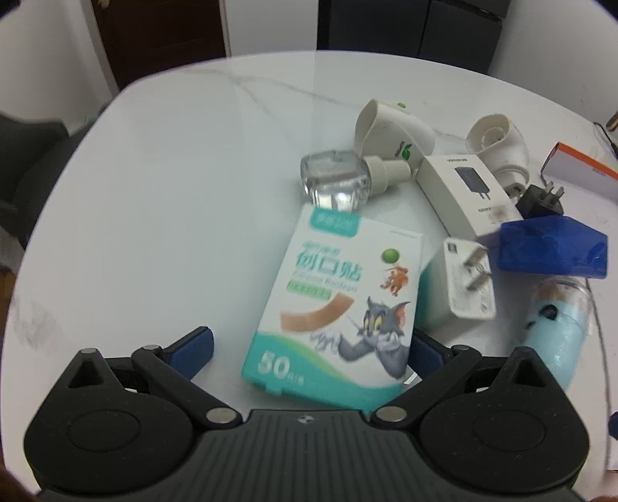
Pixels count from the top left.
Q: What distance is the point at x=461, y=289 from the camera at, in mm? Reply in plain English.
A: The range from the camera to the point at x=461, y=289 is 121mm.
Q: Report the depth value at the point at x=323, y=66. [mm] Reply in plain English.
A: Seen from the camera, the point at x=323, y=66 lies at a depth of 310mm.
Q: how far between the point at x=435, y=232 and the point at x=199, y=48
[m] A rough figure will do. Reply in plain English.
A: Measured point to point, the point at x=435, y=232 and the point at x=199, y=48 are 2.05m apart.
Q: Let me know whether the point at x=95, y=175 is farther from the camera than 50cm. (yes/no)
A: No.
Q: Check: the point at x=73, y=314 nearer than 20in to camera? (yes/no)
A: Yes.
